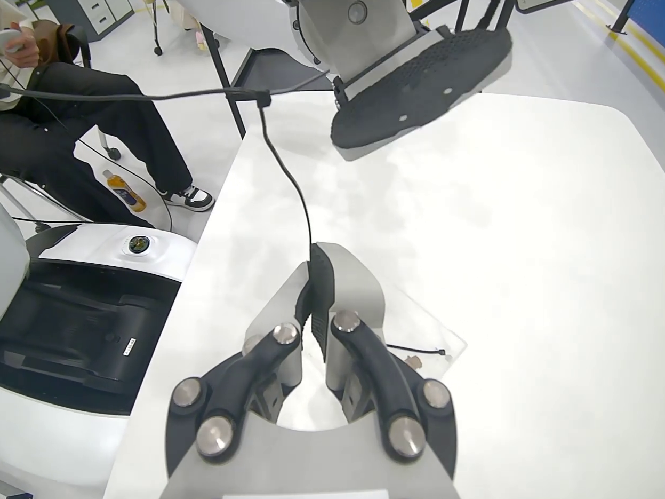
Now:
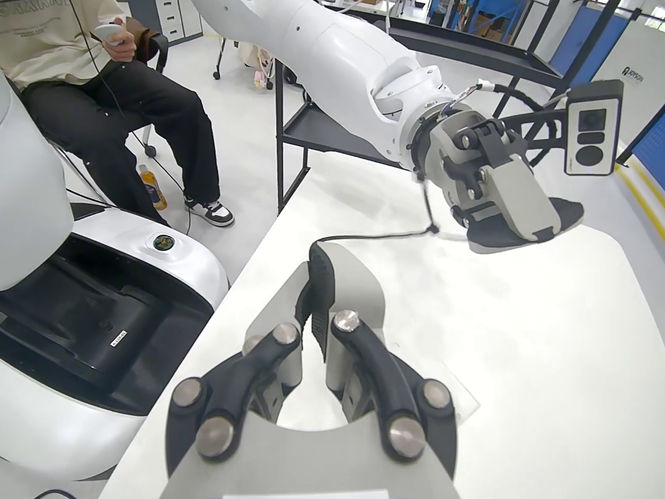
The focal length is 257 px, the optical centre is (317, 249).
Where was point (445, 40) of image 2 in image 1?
out of view
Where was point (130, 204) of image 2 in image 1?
[101, 215]
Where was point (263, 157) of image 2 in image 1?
[229, 126]
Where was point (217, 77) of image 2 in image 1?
[159, 53]
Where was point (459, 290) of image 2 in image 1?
[436, 219]
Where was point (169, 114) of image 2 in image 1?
[106, 108]
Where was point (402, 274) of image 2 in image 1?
[369, 218]
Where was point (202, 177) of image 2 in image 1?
[167, 166]
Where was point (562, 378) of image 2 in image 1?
[567, 293]
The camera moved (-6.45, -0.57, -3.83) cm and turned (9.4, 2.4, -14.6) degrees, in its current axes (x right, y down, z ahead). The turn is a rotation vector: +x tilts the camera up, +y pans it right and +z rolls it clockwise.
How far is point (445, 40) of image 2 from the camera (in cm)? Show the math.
Same point in image 1: out of view, so can't triangulate
Depth ≈ 64.6 cm
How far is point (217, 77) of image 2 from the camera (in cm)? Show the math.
Same point in image 1: (159, 53)
Lens distortion: too large to triangulate
Depth ≈ 224.3 cm
